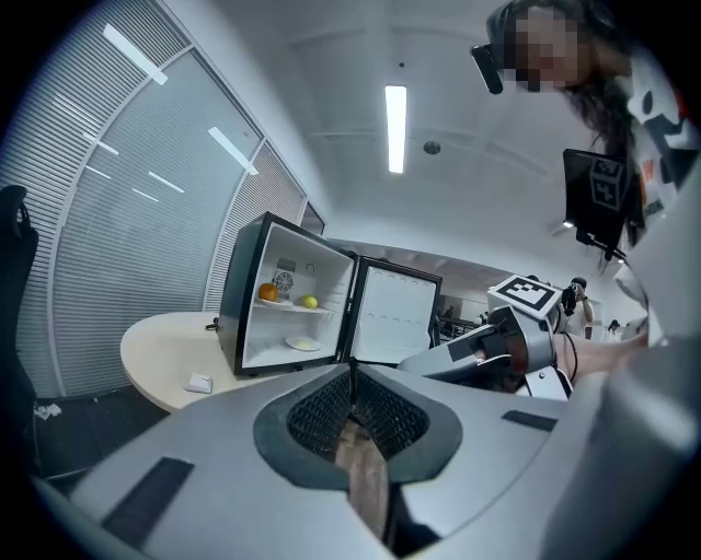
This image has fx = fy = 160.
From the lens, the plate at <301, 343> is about 63 centimetres away.
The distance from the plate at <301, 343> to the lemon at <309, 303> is 17 centimetres.
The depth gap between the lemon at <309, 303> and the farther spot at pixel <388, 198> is 238 centimetres.
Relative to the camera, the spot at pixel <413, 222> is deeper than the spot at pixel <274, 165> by 138 centimetres.
